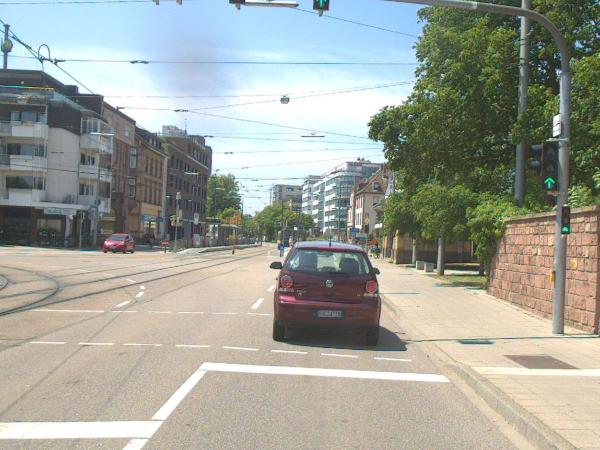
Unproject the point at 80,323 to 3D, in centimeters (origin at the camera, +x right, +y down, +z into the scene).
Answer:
(-371, 159, 1330)

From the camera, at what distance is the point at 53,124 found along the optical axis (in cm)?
6991

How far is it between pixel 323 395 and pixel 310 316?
3.17 metres

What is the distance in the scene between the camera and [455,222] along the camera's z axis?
37.7 m

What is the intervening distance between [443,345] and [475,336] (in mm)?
1342

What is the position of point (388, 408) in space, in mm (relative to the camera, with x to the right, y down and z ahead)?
(822, 1626, 7164)

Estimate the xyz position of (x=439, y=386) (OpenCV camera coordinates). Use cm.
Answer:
(151, 168, 833)

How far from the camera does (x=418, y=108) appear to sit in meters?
24.6

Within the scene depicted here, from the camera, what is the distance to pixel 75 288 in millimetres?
22245

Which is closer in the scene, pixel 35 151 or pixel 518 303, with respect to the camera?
pixel 518 303

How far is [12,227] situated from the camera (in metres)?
69.5

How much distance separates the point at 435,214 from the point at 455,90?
15187mm

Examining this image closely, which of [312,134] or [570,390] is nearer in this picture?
[570,390]

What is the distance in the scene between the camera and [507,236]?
19.5 meters

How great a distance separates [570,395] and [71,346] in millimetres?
6634

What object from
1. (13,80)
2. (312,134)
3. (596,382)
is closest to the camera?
(596,382)

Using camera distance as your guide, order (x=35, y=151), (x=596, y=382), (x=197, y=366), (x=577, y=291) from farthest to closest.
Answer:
(x=35, y=151) > (x=577, y=291) > (x=197, y=366) > (x=596, y=382)

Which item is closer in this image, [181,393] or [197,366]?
[181,393]

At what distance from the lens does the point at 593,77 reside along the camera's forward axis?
18277 mm

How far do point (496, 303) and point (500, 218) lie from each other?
7.94 feet

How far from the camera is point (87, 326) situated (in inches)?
509

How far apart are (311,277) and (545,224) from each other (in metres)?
7.35

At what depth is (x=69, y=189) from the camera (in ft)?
238
